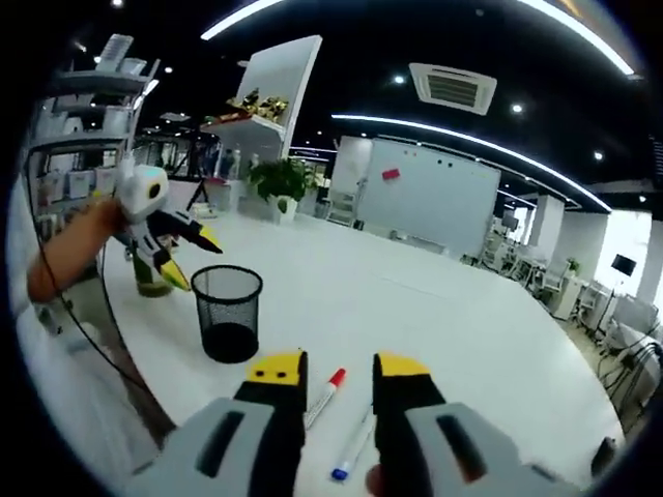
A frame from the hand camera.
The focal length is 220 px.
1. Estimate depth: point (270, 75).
Roughly 1.17 meters
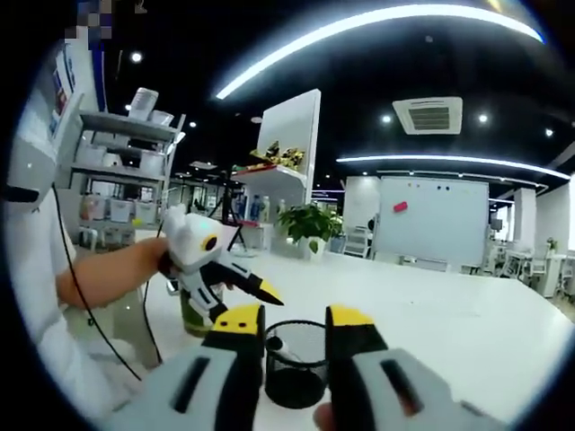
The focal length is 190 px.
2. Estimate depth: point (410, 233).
Roughly 1.21 meters
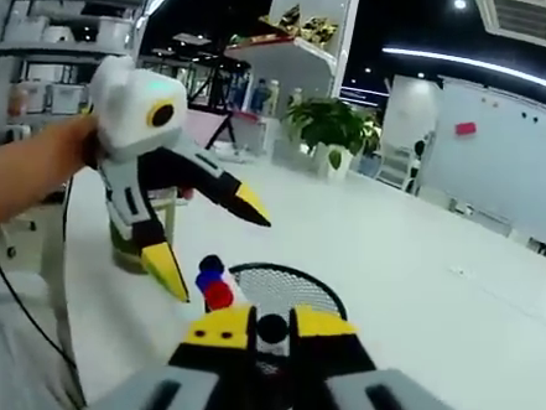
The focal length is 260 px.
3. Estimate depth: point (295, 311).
Roughly 0.11 meters
